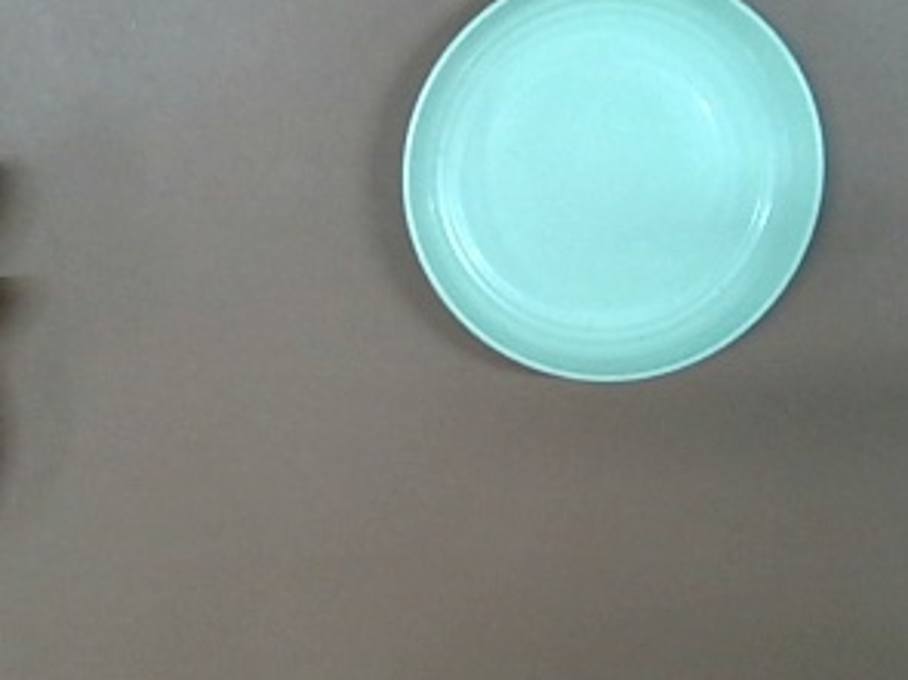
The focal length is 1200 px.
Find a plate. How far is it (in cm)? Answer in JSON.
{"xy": [614, 136], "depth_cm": 58.4}
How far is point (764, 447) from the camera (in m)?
0.612
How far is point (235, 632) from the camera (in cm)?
64.9
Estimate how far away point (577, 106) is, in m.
0.582
